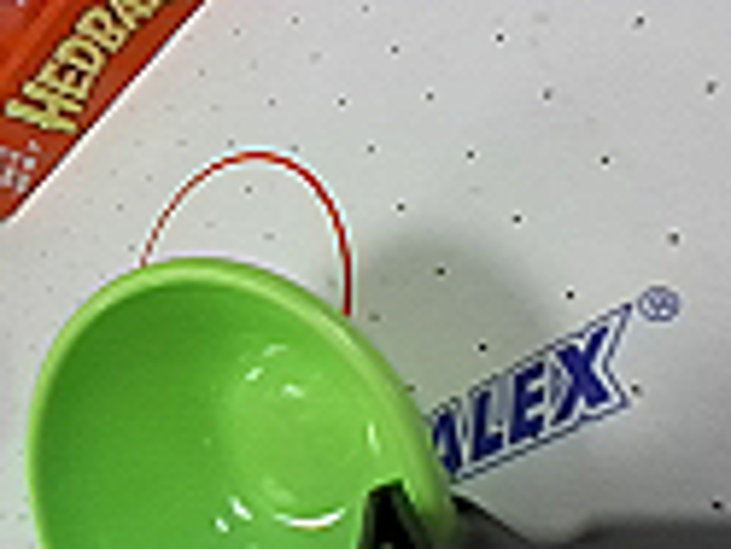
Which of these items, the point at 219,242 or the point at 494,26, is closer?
the point at 494,26

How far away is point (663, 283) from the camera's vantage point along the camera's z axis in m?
0.125

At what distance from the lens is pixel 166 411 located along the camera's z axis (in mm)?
153

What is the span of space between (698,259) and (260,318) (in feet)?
0.341

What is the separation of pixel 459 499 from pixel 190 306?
78mm

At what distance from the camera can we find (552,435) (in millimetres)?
132

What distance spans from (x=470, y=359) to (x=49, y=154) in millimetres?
279

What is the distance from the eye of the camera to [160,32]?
25.6cm

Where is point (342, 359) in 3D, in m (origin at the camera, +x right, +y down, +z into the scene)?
(-0.005, 0.019, 0.121)

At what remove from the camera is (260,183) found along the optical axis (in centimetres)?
20.9

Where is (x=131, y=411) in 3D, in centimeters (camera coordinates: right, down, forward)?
(-6.8, 4.0, 15.0)

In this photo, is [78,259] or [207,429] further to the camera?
[78,259]

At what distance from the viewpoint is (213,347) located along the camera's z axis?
14.9cm

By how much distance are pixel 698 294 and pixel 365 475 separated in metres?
0.091

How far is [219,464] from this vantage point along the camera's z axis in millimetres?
158

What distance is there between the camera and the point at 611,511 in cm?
12.3

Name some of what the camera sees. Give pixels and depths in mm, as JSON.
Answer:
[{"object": "bright green round plastic bowl", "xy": [225, 411], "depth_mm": 157}]

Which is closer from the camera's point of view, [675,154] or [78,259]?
[675,154]
